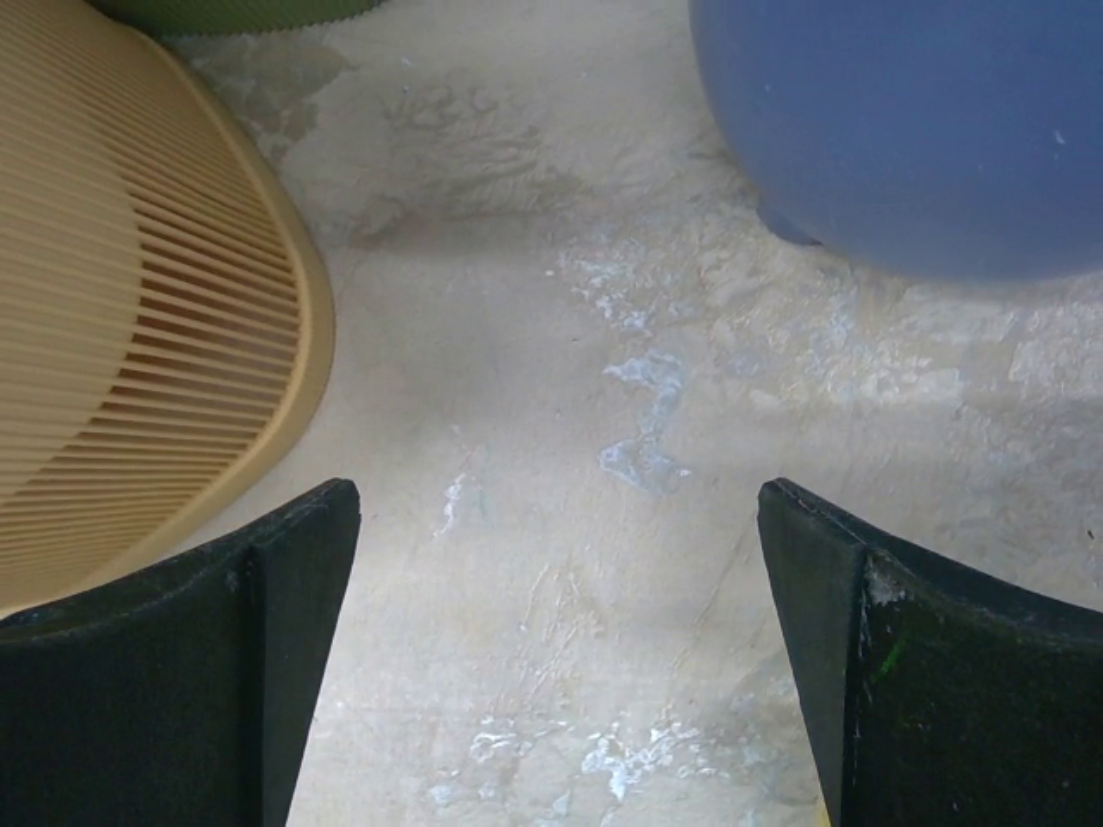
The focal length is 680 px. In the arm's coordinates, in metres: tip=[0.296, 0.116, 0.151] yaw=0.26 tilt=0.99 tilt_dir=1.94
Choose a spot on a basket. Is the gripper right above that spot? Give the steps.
Basket: at (166, 302)
Spot straight below the gripper: (615, 488)
Error right in the picture ≈ -0.136 m
Error up in the picture ≈ 0.061 m
Picture right, in the arm's axes = (cos(yaw), sin(yaw)) = (cos(0.26), sin(0.26)) = (0.966, 0.257)
Picture up, in the arm's axes = (-sin(yaw), cos(yaw)) = (-0.257, 0.966)
Move = error right × picture right + error up × picture up = -0.136 × (0.966, 0.257) + 0.061 × (-0.257, 0.966) = (-0.147, 0.024) m
Target = tip + move = (0.296, 0.116) + (-0.147, 0.024) = (0.149, 0.140) m
Distance to move = √((-0.147)² + 0.024²) = 0.149 m
Lined up (within 0.02 m)? 0.149 ≥ 0.02, so no
